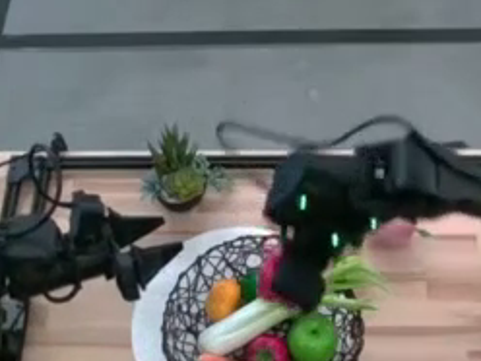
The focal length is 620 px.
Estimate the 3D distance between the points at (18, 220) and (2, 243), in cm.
3.2
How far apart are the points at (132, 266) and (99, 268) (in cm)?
7.9
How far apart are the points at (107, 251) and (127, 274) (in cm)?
6.9
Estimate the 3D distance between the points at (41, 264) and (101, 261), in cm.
8.8
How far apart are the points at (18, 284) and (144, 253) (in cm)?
16.3
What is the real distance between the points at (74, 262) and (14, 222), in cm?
9.8
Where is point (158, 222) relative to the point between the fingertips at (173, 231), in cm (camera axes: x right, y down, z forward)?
-2.5, -1.4, 2.6
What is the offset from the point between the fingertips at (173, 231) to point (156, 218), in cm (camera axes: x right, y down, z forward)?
-2.7, -2.0, 2.1
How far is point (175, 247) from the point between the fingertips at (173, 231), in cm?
4.4
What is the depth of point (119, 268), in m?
0.736
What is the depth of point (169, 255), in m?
0.809
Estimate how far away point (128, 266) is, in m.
0.737
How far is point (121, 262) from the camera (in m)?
0.737
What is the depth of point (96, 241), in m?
0.778
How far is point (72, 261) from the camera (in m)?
0.779
